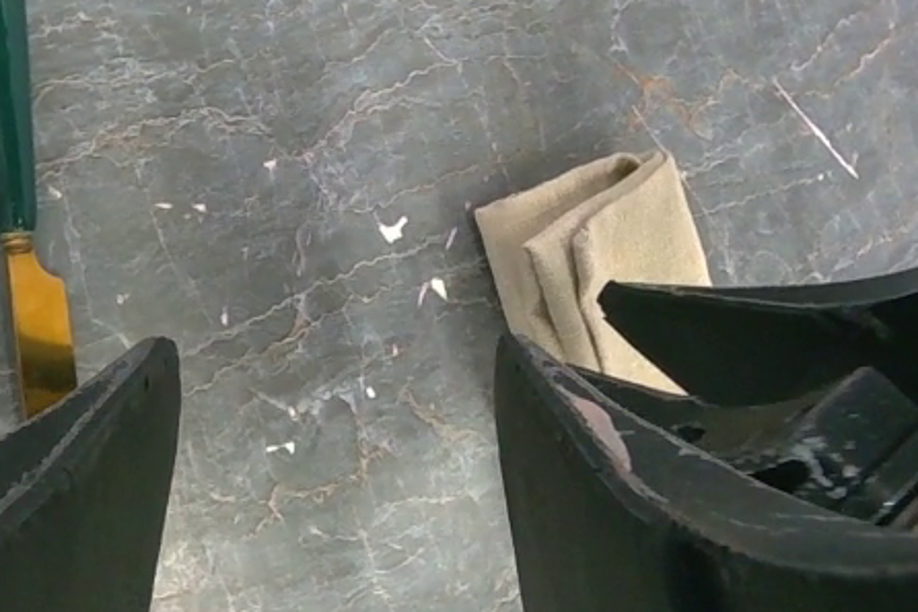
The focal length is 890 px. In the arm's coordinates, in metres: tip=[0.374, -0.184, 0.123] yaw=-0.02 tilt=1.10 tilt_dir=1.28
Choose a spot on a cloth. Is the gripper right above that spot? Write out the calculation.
Cloth: at (589, 229)
Going straight down, the gripper lands at: (150, 371)
Error right in the picture ≈ 0.125 m
Error up in the picture ≈ 0.043 m
Picture right, in the arm's axes = (cos(yaw), sin(yaw)) = (cos(-0.02), sin(-0.02)) = (1.000, -0.020)
Picture up, in the arm's axes = (-sin(yaw), cos(yaw)) = (0.020, 1.000)
Move = error right · picture right + error up · picture up = 0.125 · (1.000, -0.020) + 0.043 · (0.020, 1.000) = (0.126, 0.040) m
Goal = tip + move = (0.374, -0.184) + (0.126, 0.040) = (0.500, -0.144) m
Distance to move = √(0.126² + 0.040²) = 0.132 m
Lined up (within 0.02 m)? 0.132 ≥ 0.02, so no
